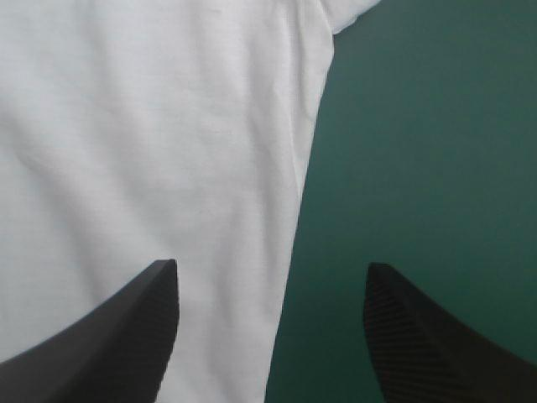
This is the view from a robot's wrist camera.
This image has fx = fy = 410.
the T-shirt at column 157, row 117 offset from fingertips (cm) = 5 left, 3 up, 9 forward
